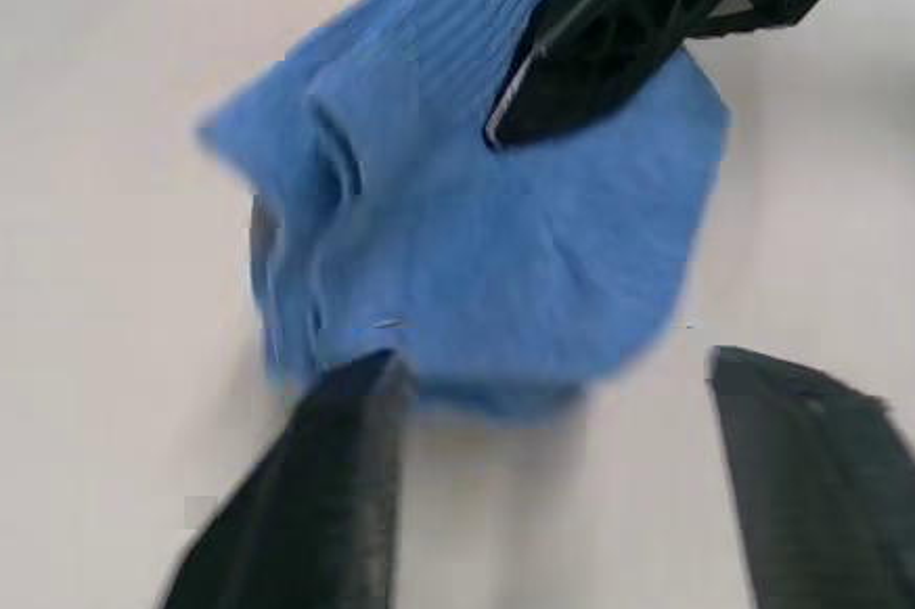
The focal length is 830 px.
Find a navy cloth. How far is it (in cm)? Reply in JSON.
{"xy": [520, 273], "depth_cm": 17.0}
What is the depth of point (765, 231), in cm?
28.4
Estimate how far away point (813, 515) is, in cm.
7.1
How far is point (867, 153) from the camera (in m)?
0.32
